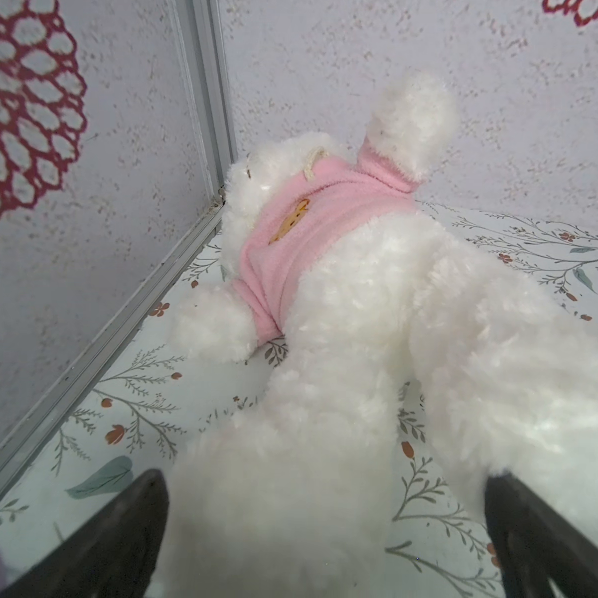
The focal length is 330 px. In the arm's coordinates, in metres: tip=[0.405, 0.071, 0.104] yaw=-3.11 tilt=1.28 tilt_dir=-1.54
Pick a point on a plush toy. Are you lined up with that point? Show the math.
Plush toy: pixel (389, 302)
Going straight down, the gripper lands at: (330, 562)
Gap right in the picture ≈ 0.027 m
Gap up in the picture ≈ 0.078 m
Picture right, in the arm's axes = (cos(yaw), sin(yaw)) = (cos(-3.11), sin(-3.11)) = (-1.000, -0.032)
Picture up, in the arm's axes = (-sin(yaw), cos(yaw)) = (0.032, -1.000)
Move = gap right · picture right + gap up · picture up = 0.027 · (-1.000, -0.032) + 0.078 · (0.032, -1.000) = (-0.025, -0.079) m
New position = tip + move = (0.405, 0.071) + (-0.025, -0.079) = (0.380, -0.008) m
Distance to move = √((-0.025)² + (-0.079)²) = 0.083 m
Lined up (within 0.02 m)? 0.083 ≥ 0.02, so no
